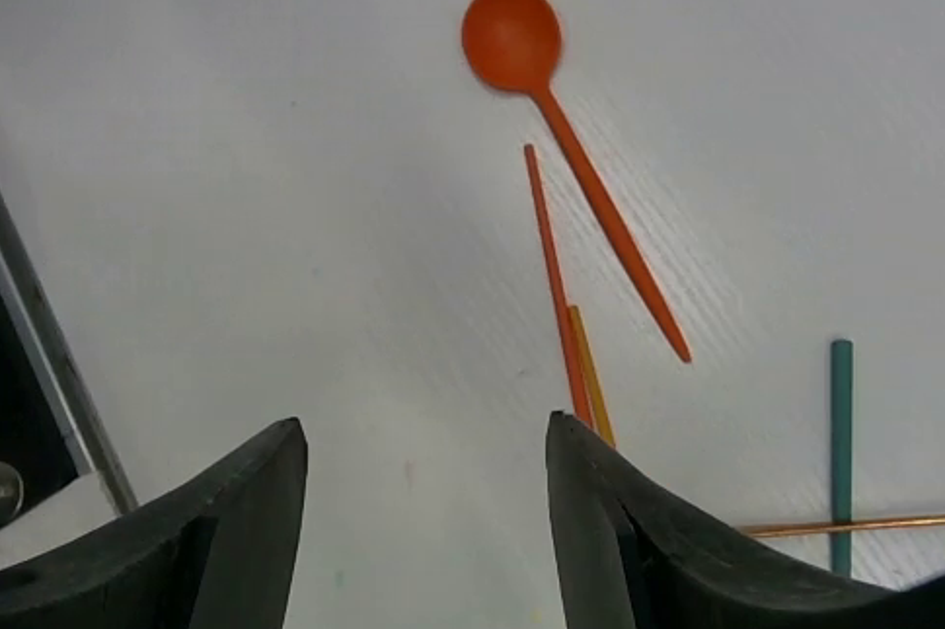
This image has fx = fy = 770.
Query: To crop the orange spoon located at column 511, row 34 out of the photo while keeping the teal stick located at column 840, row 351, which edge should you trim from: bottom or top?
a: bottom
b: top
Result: b
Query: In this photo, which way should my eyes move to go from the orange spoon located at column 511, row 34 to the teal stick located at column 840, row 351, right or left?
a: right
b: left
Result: a
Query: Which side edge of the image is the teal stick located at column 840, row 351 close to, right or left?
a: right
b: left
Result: a
